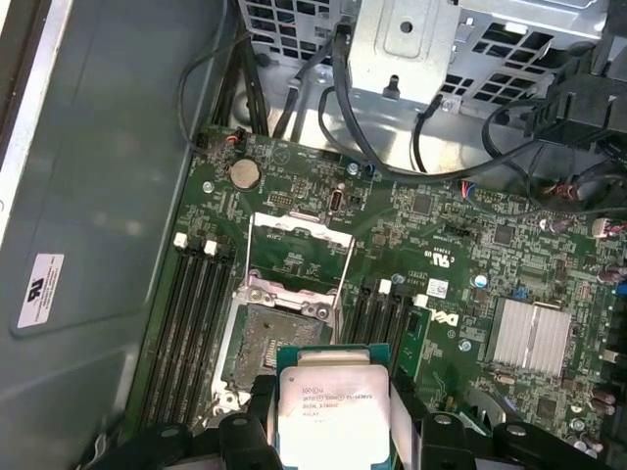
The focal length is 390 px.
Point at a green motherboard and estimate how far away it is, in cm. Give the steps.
Position in the image: (441, 271)
Edges: (161, 277), (600, 370)
Size in the image = sqrt((600 - 161)**2 + (370 - 277)**2) = 449 px
Real size ~ 30.0 cm
Distance = focal length * real size / size in the image = 390 * 30.0 / 449 = 26.1 cm
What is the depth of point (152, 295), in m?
0.263
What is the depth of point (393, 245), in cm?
26.4
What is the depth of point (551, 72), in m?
0.224
